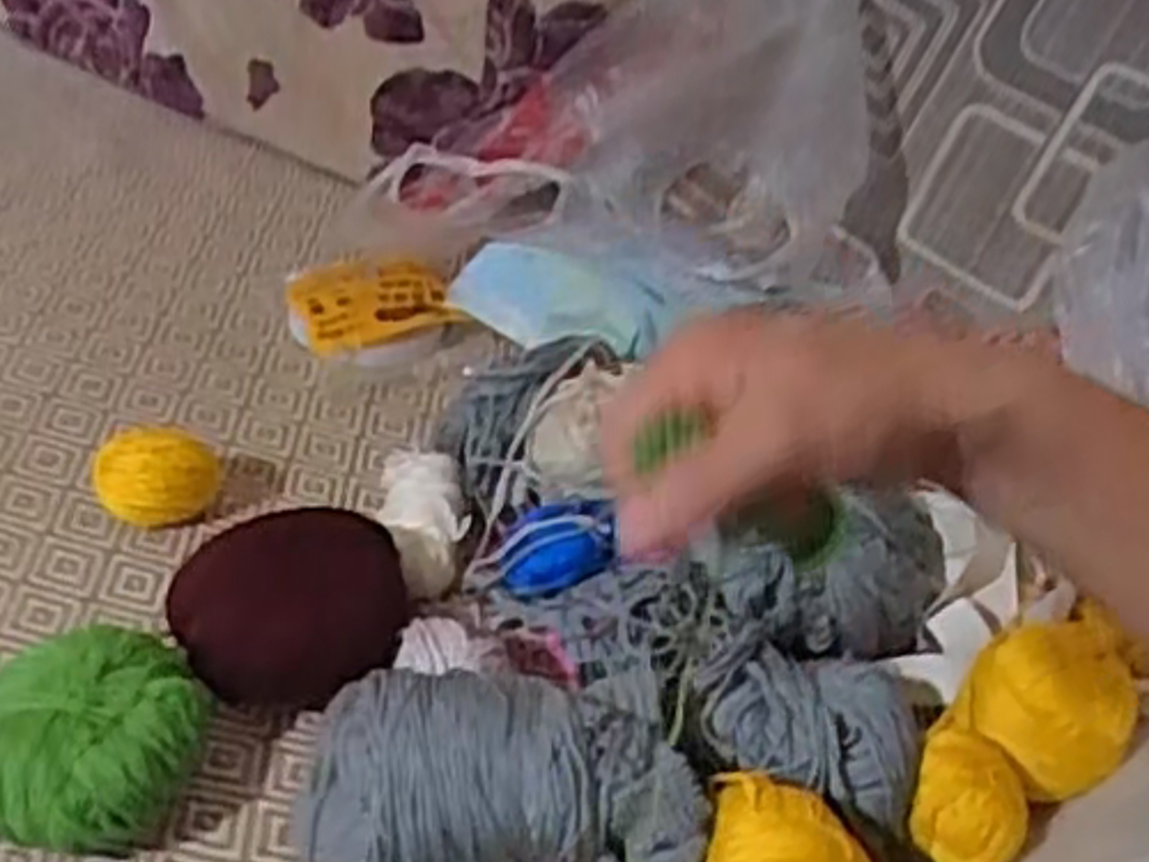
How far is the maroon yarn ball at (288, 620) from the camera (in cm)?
67.5
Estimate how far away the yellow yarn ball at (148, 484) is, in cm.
75.0
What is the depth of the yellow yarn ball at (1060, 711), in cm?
66.7
